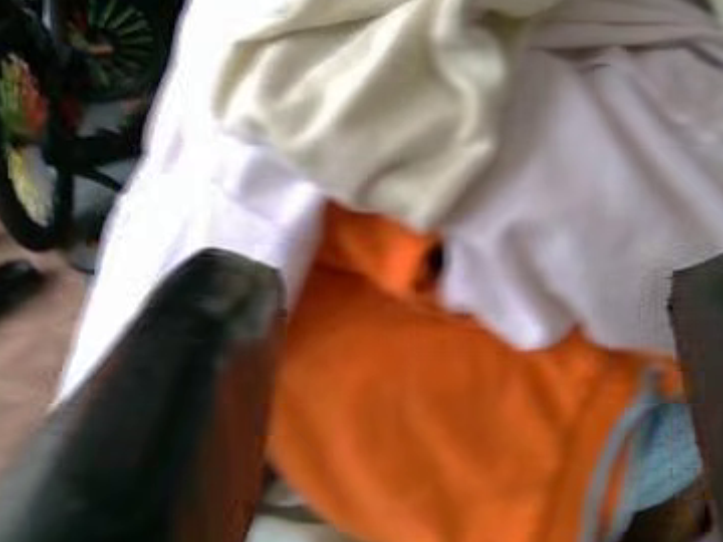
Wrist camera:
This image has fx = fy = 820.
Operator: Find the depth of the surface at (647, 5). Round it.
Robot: Around 32 cm.
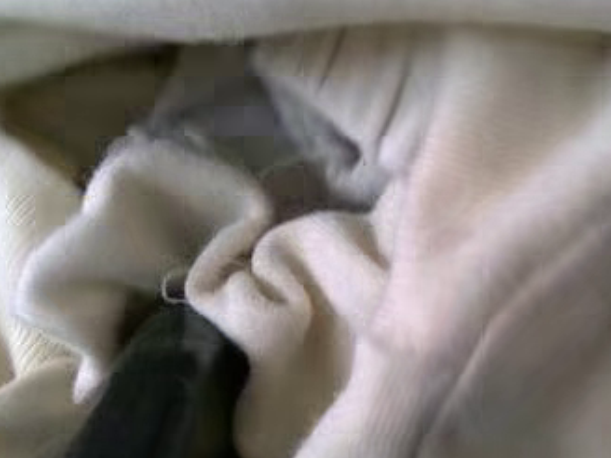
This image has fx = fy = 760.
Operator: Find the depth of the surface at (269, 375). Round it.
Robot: Around 8 cm.
